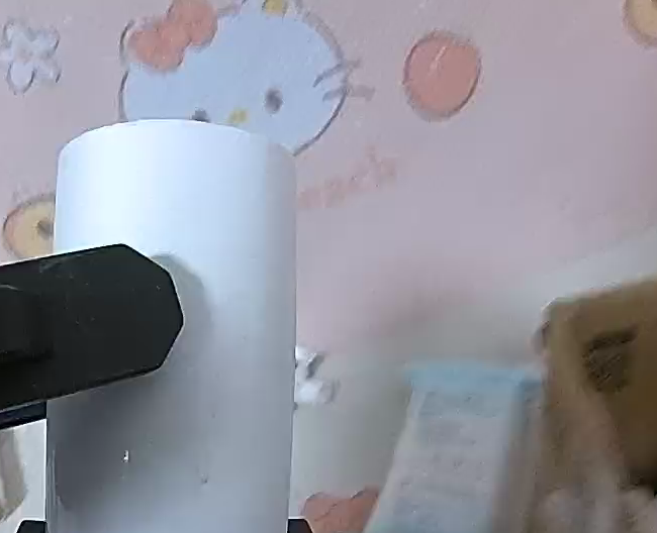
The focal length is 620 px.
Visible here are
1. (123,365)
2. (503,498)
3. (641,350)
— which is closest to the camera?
(123,365)

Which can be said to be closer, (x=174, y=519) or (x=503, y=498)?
(x=174, y=519)

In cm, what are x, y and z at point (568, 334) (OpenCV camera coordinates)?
(8.9, 2.1, 21.6)

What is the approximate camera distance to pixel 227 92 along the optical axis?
0.474 meters

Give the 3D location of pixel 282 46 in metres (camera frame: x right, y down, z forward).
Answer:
(-0.027, -0.170, 0.463)

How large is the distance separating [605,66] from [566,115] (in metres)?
0.063

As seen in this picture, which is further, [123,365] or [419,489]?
[419,489]

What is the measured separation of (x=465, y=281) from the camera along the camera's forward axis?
500 millimetres

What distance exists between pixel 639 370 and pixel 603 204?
34.2cm

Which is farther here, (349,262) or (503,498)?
(349,262)

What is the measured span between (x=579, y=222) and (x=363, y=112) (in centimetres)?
20.9

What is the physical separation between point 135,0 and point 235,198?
0.388 metres

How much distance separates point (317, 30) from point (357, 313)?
223mm

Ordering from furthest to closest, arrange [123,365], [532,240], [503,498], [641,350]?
[532,240]
[503,498]
[641,350]
[123,365]

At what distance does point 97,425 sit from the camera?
0.092 metres

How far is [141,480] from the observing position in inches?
3.52

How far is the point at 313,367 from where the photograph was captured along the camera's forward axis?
465 millimetres

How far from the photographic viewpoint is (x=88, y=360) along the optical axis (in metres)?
0.079

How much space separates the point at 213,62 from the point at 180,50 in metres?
0.027

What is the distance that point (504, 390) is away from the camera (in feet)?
1.327

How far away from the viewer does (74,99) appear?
0.451m

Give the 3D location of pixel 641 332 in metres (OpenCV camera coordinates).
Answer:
(0.125, 0.020, 0.222)

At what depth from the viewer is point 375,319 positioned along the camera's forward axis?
1.604 ft
